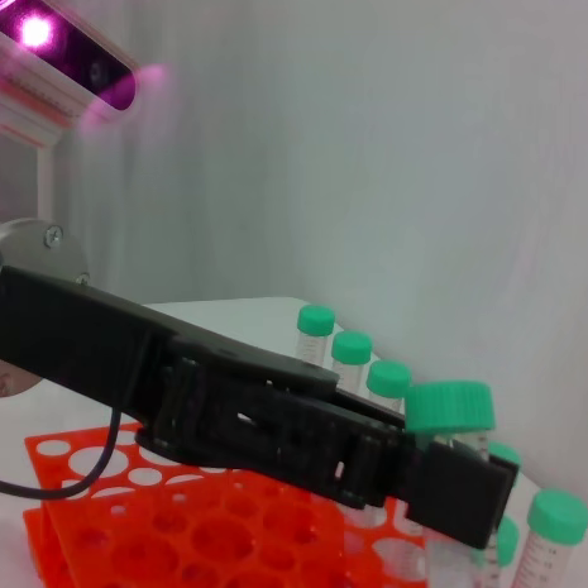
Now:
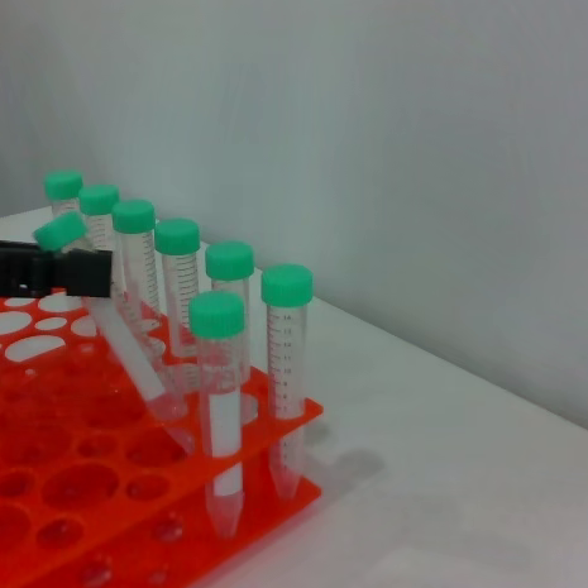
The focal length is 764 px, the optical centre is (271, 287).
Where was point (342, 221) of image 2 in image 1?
[568, 412]
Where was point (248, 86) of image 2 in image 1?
[497, 250]
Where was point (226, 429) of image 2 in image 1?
out of view
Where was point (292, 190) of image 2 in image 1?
[518, 362]
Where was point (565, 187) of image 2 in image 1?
out of view
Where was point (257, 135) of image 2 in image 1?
[493, 299]
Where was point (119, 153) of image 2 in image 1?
[336, 269]
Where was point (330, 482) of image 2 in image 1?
out of view
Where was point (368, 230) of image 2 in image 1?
out of view
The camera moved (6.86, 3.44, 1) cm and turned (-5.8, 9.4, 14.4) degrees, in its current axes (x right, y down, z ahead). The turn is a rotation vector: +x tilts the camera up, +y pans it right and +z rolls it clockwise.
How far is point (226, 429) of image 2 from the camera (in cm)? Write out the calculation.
Same point in image 1: out of view, so can't triangulate
Depth ≈ 30.5 cm
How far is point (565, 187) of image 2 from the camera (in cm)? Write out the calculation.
Same point in image 1: out of view, so can't triangulate
Depth ≈ 39.5 cm
